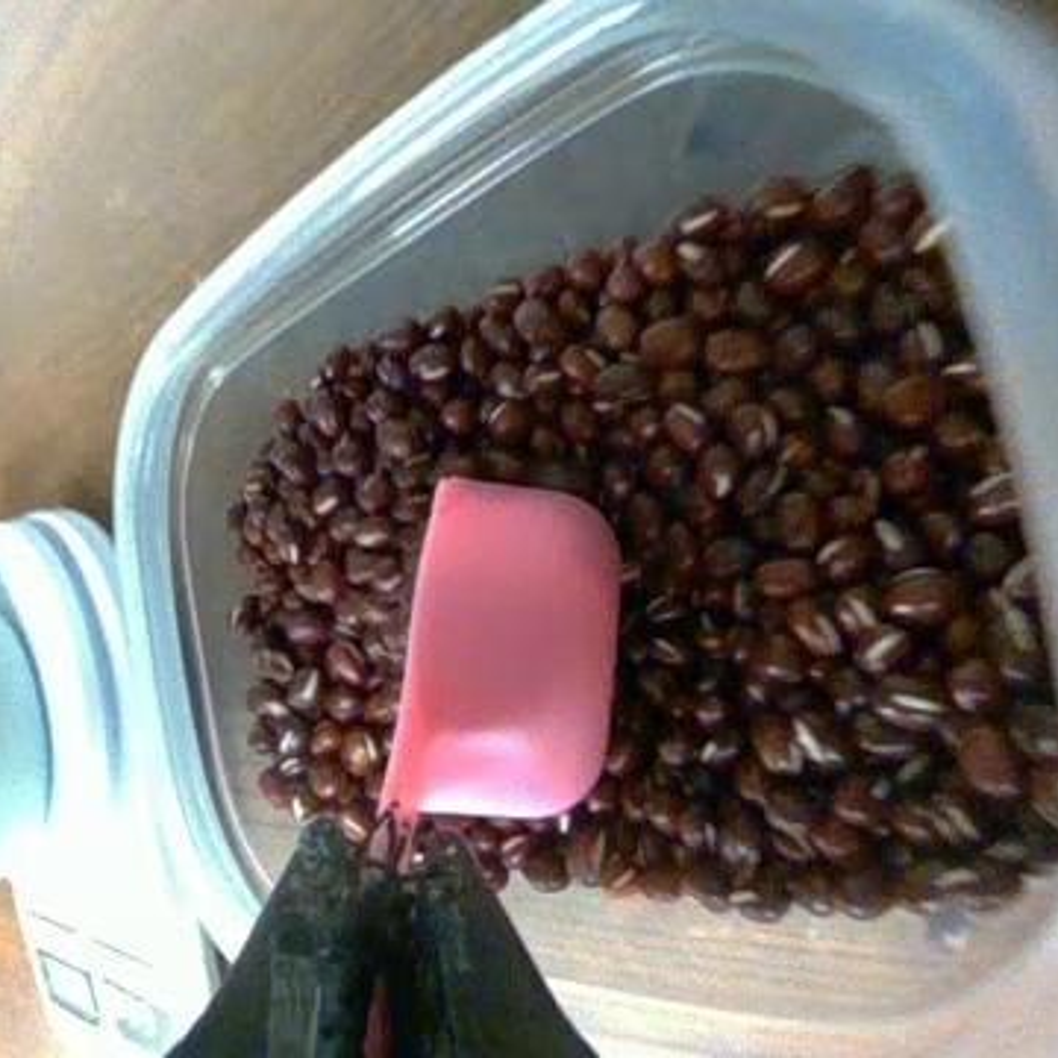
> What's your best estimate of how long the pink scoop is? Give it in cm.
4.1
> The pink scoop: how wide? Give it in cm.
2.6
